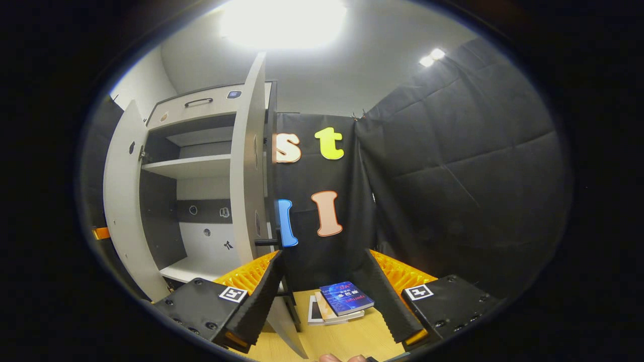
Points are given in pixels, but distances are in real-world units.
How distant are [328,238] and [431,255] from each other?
578 millimetres

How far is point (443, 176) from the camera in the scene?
1.695 feet

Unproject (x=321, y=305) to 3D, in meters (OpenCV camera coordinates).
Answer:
(-0.007, 0.568, 0.490)

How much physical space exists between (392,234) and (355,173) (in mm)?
486

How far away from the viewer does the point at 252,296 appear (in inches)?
2.64

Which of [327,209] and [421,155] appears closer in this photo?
[421,155]

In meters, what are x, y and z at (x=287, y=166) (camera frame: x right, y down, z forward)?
(-0.207, -0.121, 0.910)

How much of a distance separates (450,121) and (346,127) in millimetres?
756

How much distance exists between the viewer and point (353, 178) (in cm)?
101.5

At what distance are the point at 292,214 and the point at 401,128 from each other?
782 millimetres

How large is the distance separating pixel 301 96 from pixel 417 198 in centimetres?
108.1

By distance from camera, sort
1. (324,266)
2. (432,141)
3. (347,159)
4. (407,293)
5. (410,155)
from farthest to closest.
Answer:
(347,159), (324,266), (410,155), (432,141), (407,293)

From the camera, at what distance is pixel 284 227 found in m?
0.796

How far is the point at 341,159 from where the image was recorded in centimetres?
103.2

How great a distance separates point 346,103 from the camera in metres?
1.126

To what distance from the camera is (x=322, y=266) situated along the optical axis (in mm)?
851

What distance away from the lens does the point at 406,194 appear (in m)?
0.713

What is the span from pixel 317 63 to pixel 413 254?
164.5cm

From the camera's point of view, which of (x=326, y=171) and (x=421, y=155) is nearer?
(x=421, y=155)

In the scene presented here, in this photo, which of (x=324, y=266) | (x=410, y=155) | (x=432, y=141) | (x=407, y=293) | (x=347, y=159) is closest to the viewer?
(x=407, y=293)

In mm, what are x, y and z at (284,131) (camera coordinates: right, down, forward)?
(-245, -389, 961)

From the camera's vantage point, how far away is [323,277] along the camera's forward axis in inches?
32.98
